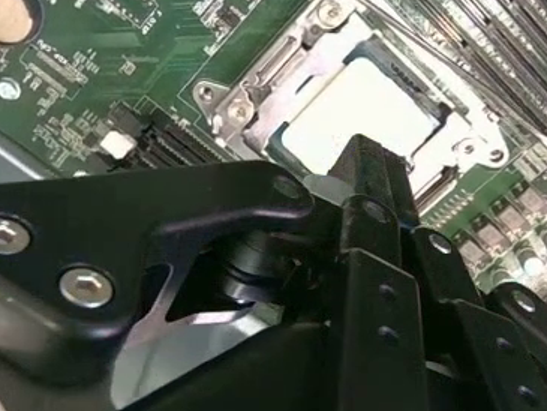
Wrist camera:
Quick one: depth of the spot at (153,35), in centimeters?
That's 20.9 centimeters.

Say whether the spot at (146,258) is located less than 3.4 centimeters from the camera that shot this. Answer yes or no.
no

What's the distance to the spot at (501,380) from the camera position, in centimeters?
I'd estimate 8.1 centimeters.

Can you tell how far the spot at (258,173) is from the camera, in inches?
Looks like 4.4 inches.

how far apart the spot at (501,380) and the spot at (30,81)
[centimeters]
Just about 19.5 centimeters.

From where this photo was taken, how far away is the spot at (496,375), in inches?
It's roughly 3.2 inches from the lens.

